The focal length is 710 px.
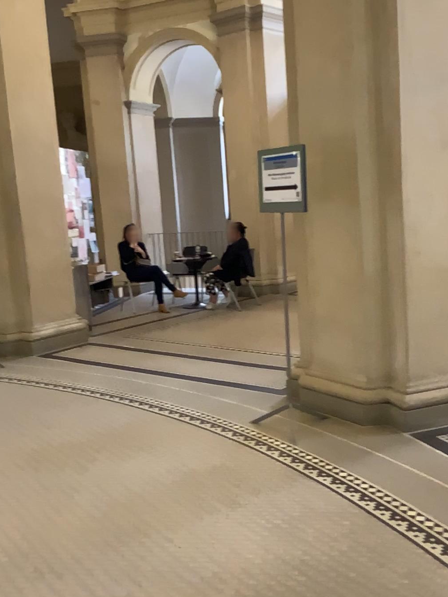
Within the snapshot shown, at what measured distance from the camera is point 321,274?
459cm

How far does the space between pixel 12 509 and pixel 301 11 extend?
3487 millimetres

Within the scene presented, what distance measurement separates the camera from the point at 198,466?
4043 millimetres

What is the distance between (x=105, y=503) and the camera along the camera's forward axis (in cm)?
365

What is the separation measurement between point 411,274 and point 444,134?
895mm

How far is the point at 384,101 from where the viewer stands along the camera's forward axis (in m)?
4.29

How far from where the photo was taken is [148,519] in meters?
3.42

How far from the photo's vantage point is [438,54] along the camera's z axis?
4.25m

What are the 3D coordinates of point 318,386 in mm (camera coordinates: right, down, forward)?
(643, 604, 4790)

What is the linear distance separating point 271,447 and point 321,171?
1.76m

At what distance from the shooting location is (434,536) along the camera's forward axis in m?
3.04

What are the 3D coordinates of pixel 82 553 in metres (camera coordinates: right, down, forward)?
(-0.63, 1.13, 3.15)

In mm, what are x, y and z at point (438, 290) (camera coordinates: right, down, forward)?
(1368, -49, 4470)

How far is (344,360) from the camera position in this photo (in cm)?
467

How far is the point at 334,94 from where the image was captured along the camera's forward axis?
442 centimetres

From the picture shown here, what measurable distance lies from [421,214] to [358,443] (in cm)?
146
